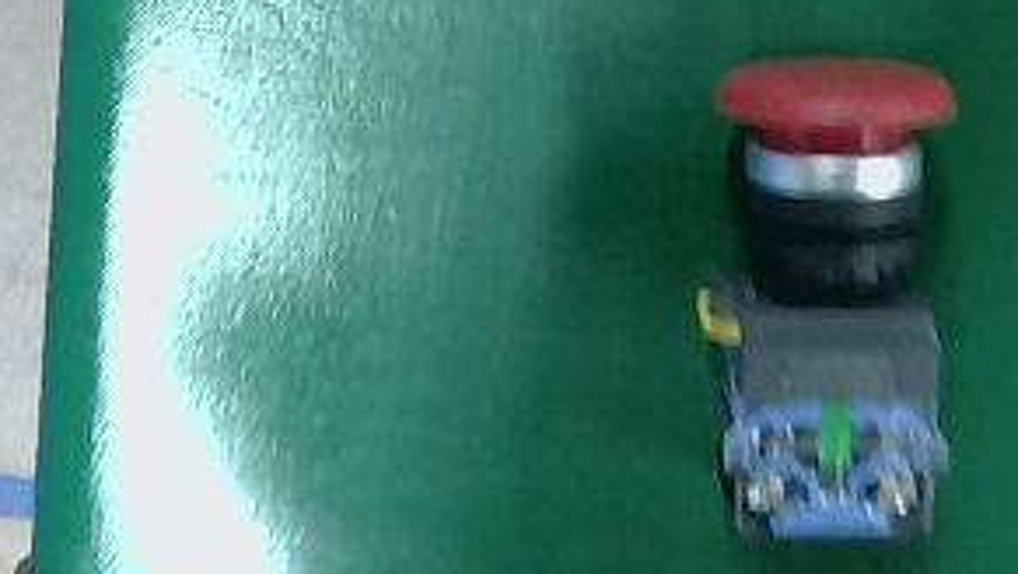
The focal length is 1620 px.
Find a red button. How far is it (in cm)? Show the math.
Position in the image: (844, 106)
Endpoints: (718, 105), (953, 105)
Size in pixels = 953 − 718 = 235 px
Real size ≈ 4.2 cm
Depth = focal length × real size ÷ size in pixels = 1620 × 4.2 ÷ 235 = 29.0 cm
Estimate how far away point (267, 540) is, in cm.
29.9
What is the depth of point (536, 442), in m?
0.30
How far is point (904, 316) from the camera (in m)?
0.28
